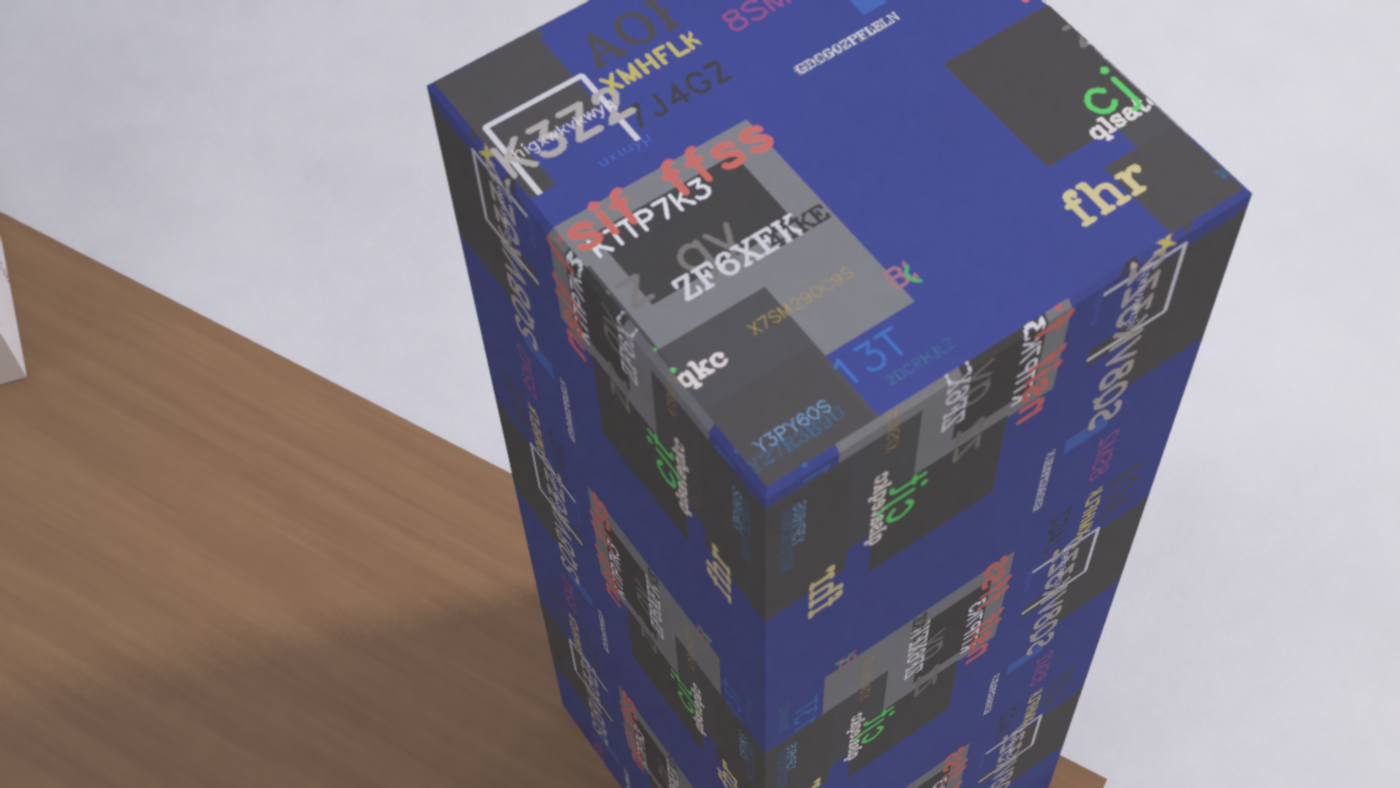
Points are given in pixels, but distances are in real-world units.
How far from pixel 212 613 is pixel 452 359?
0.263 ft

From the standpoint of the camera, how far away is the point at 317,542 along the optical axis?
1.412 ft

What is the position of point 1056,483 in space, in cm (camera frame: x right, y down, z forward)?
(4.8, 1.2, 26.4)

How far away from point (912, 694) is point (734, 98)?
10.1 centimetres

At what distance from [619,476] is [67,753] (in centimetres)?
19.8

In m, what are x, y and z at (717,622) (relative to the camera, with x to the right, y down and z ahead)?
(0.002, 0.030, 0.257)

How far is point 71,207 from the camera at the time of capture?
48.3 cm

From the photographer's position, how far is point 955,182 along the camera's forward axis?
232mm

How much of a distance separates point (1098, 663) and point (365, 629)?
0.508ft

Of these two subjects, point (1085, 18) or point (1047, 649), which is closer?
point (1047, 649)

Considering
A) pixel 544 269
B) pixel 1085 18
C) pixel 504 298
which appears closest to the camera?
pixel 544 269

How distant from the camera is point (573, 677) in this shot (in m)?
0.38

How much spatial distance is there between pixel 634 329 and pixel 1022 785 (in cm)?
19.2

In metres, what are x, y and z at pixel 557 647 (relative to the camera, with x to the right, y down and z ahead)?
(-0.027, 0.048, 0.376)

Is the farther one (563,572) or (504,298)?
(563,572)

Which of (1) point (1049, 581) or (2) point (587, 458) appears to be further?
(1) point (1049, 581)

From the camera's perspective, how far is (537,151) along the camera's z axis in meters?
0.24

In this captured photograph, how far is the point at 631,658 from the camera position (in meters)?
0.32

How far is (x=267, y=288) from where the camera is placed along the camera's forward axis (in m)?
0.47

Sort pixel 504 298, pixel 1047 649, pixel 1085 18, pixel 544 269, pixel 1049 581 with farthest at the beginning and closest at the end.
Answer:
pixel 1085 18
pixel 1047 649
pixel 1049 581
pixel 504 298
pixel 544 269

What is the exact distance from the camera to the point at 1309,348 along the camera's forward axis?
45.2cm

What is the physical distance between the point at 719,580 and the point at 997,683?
0.291 feet

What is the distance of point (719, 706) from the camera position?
0.28m
